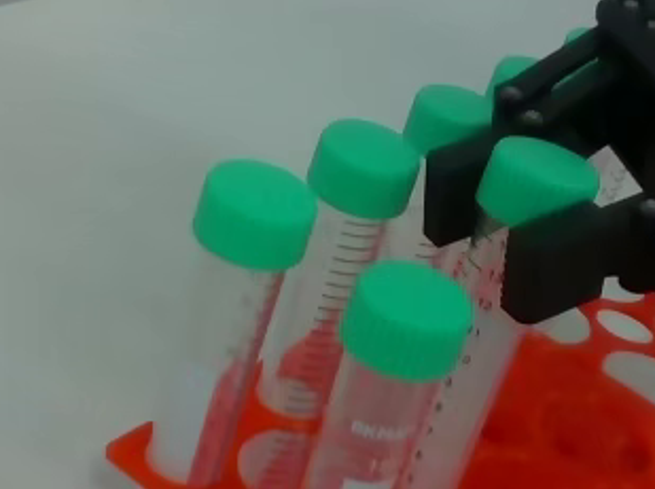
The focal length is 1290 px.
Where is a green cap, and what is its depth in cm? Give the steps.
Location: (253, 216)
Edges: (201, 200), (311, 231)
Apparent size = sqrt((311 - 201)**2 + (231 - 200)**2) = 114 px
Physical size ~ 1.9 cm
Distance from the camera = focal length * physical size / apparent size = 1290 * 1.9 / 114 = 21.5 cm
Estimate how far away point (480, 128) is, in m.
0.266
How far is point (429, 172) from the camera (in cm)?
25.4
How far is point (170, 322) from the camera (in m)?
0.381
